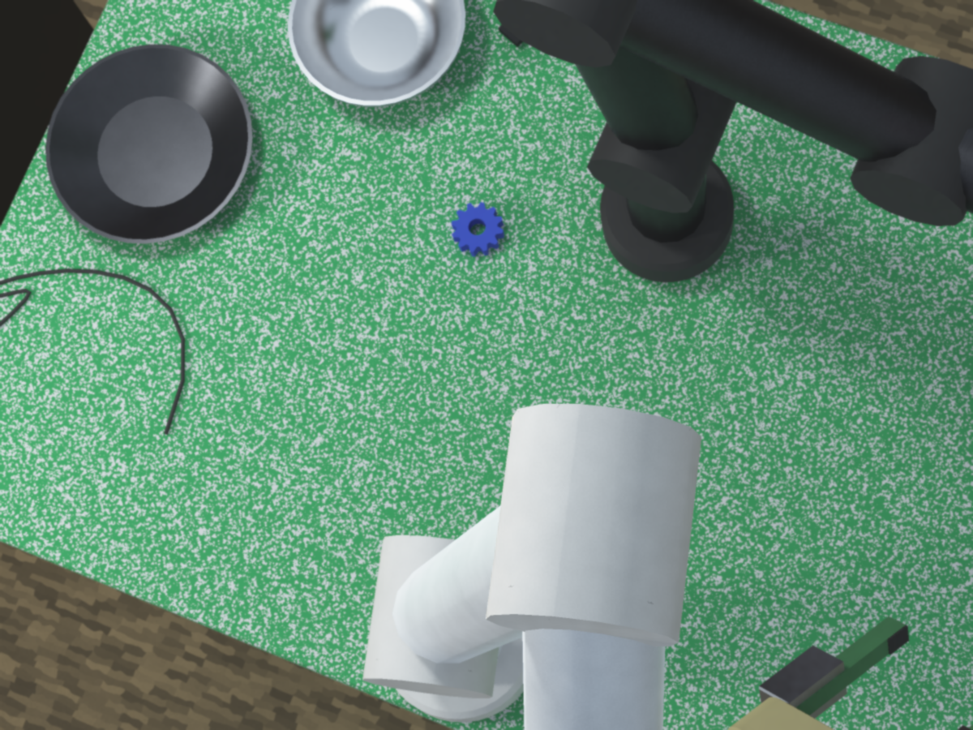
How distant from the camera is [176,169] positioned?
4.991ft

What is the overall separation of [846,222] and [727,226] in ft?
0.29

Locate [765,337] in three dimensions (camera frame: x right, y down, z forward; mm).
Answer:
(192, -19, 1452)

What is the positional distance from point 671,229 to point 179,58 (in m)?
0.39

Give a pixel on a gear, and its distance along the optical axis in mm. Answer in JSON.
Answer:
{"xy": [472, 220], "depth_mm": 1482}

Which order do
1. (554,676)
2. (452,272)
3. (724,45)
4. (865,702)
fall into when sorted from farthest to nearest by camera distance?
(452,272) > (865,702) > (724,45) > (554,676)

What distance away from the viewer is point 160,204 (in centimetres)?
151.6

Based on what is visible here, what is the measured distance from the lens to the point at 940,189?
1.21 m

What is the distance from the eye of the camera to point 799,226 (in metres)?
1.47

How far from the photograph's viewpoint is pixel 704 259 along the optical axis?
1.44 meters

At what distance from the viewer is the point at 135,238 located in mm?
1493

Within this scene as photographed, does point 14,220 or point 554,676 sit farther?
point 14,220

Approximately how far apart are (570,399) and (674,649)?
0.18 metres

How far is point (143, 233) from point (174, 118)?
94 mm

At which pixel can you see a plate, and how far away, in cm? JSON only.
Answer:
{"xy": [148, 143], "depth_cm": 152.8}

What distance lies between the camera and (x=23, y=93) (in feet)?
7.29

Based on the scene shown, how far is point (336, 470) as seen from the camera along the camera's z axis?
1.46 metres

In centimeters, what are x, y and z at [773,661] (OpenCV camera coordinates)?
(19.1, 19.7, 139.8)

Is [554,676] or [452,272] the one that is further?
[452,272]
